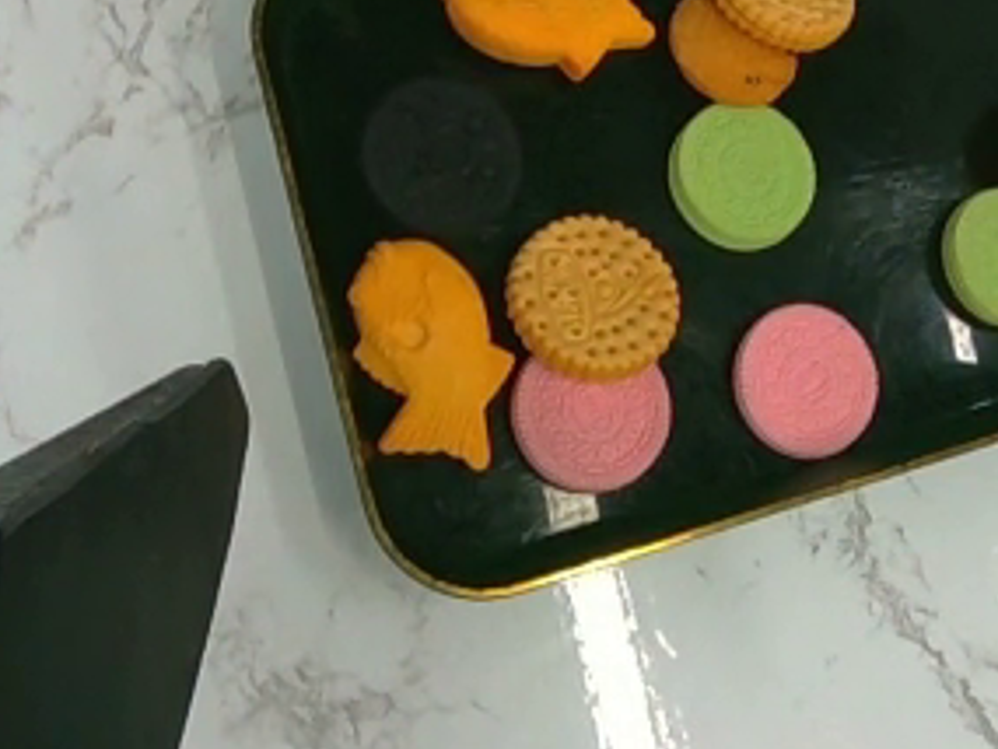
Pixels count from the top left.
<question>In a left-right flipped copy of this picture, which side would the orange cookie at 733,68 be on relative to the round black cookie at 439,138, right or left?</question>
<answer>left</answer>
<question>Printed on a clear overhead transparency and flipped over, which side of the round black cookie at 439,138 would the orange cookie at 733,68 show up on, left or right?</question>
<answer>left</answer>
